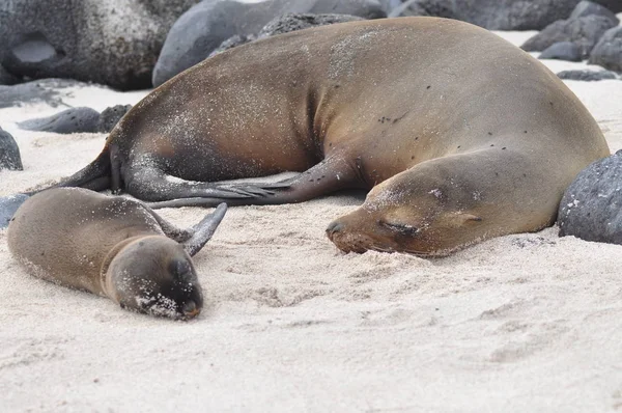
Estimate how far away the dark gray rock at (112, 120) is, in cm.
1534.4
